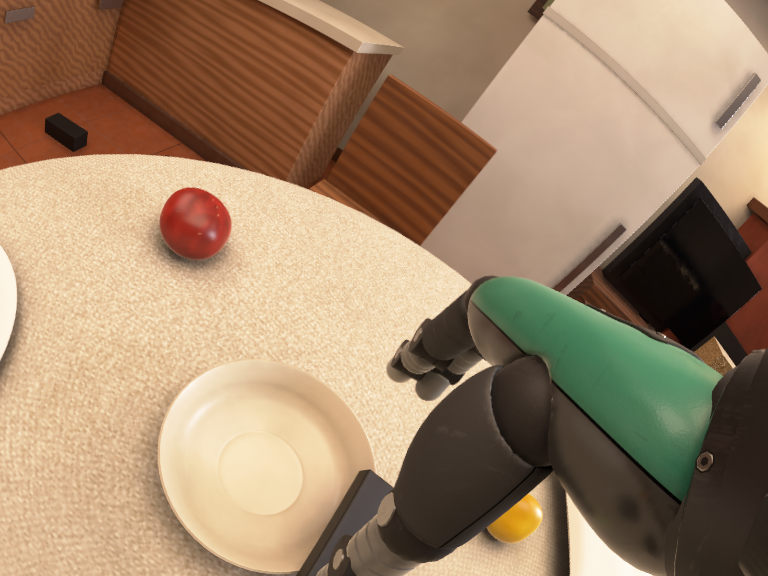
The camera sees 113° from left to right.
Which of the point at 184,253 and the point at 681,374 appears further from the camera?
the point at 184,253

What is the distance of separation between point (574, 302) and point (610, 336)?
0.087 ft

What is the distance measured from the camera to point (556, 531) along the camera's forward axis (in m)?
0.461

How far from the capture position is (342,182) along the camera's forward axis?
1.294m

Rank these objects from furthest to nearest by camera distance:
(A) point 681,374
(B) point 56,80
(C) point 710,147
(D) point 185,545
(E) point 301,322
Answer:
(B) point 56,80
(C) point 710,147
(E) point 301,322
(D) point 185,545
(A) point 681,374

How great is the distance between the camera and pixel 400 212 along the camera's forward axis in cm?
128.6

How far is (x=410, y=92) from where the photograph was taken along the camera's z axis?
3.478 feet

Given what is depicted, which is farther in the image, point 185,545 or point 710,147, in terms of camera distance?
point 710,147

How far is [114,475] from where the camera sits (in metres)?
0.256

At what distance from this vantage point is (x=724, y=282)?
5.459ft

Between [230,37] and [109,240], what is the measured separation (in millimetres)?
1512

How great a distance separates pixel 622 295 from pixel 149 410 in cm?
233.9

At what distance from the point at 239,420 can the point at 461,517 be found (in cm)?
31.1

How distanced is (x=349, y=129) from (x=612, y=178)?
1643 mm

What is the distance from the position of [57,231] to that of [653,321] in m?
2.648

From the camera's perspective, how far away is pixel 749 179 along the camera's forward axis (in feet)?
5.225

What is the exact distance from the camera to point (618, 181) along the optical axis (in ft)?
4.329

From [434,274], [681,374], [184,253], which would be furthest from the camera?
[434,274]

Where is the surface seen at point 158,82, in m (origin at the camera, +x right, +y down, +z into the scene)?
(-1.202, -1.096, 1.633)

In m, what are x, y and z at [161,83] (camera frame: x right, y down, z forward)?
(-1.179, -1.084, 1.632)

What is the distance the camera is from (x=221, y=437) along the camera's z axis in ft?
1.081

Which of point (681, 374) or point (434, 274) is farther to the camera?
point (434, 274)

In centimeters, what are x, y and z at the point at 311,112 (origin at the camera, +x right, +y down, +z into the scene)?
(-30.5, -73.9, 150.8)
